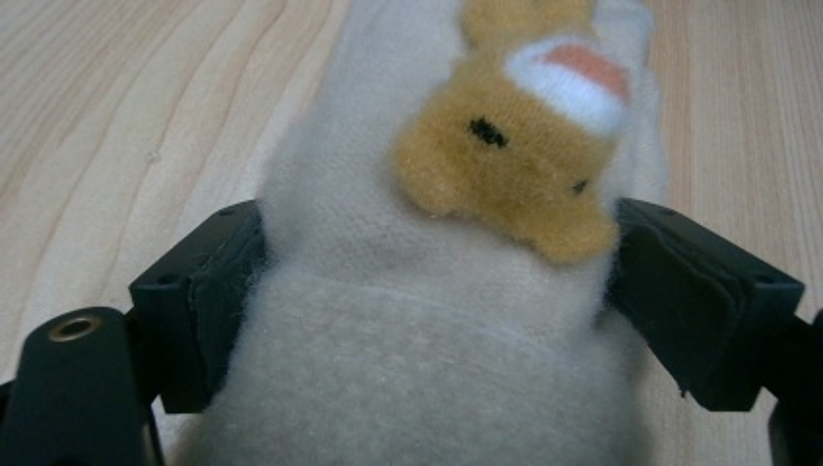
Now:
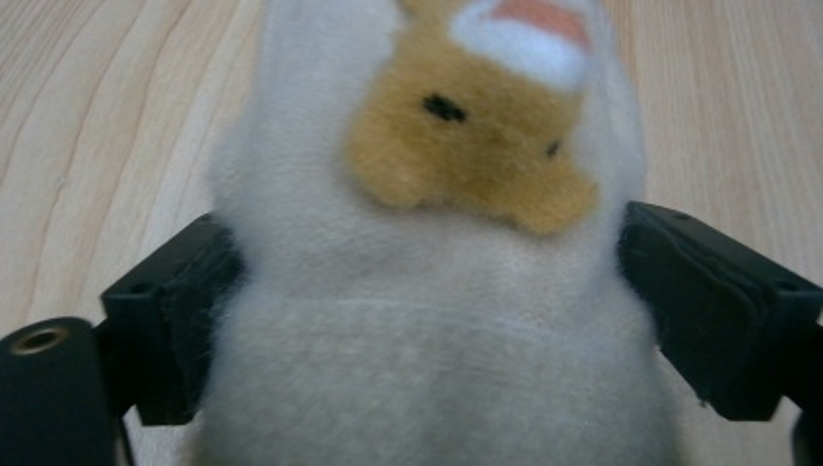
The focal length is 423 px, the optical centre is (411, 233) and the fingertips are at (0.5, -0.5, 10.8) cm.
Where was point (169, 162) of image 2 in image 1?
[253, 151]
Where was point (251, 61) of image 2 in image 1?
[325, 68]
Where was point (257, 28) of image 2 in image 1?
[336, 39]
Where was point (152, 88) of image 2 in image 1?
[243, 82]
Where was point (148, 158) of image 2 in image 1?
[234, 145]
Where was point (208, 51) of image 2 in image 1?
[297, 56]
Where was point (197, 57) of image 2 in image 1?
[286, 60]
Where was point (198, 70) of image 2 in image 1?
[287, 72]
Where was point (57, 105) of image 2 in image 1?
[154, 85]
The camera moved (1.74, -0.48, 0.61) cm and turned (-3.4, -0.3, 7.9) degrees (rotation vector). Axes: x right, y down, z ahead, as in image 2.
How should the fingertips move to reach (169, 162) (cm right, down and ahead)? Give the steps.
Same point in image 1: (253, 151)
Lens distortion: small
Corrected for the turn = (253, 151) rotated by (3.4, 0.3, -7.9) degrees = (242, 148)
Disparity in x = 242 - 169 = 73 px
Pixels from centre = 242 - 411 = -169 px
Depth = (focal length * move right - pixels from centre * move ahead) / disparity = (423 * 1.74 - (-169) * 0.61) / 73 = (736.02 - (-103.09)) / 73 = 839.11 / 73 = 11.5 cm
Right of the camera = (x - centre x) * depth / focal length = (169 - 411) * 11.5 / 423 = -6.6 cm
Down from the camera = (y - centre y) * depth / focal length = (162 - 233) * 11.5 / 423 = -1.9 cm
From the fingertips = (right, down, depth) - fingertips = (-6.6, -1.9, 11.5) - (0.5, -0.5, 10.8) = (-7.1, -1.4, 0.7) cm
Between the fingers? no
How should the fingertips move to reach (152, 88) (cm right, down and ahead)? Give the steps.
Same point in image 1: (243, 82)
Lens distortion: small
Corrected for the turn = (243, 82) rotated by (3.4, 0.3, -7.9) degrees = (221, 79)
Disparity in x = 221 - 152 = 69 px
Pixels from centre = 221 - 411 = -190 px
Depth = (focal length * move right - pixels from centre * move ahead) / disparity = (423 * 1.74 - (-190) * 0.61) / 69 = (736.02 - (-115.9)) / 69 = 851.92 / 69 = 12.3 cm
Right of the camera = (x - centre x) * depth / focal length = (152 - 411) * 12.3 / 423 = -7.5 cm
Down from the camera = (y - centre y) * depth / focal length = (88 - 233) * 12.3 / 423 = -4.2 cm
From the fingertips = (right, down, depth) - fingertips = (-7.5, -4.2, 12.3) - (0.5, -0.5, 10.8) = (-8.0, -3.7, 1.5) cm
Between the fingers? no
